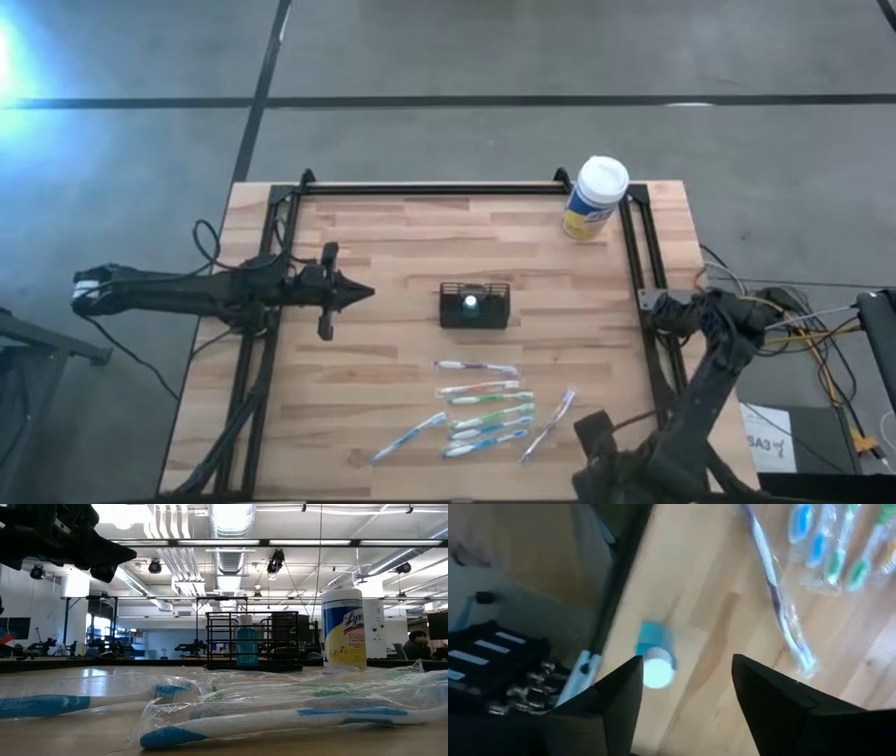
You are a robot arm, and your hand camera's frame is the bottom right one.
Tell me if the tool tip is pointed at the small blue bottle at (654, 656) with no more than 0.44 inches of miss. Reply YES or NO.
NO
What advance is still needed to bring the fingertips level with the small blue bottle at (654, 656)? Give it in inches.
1.5
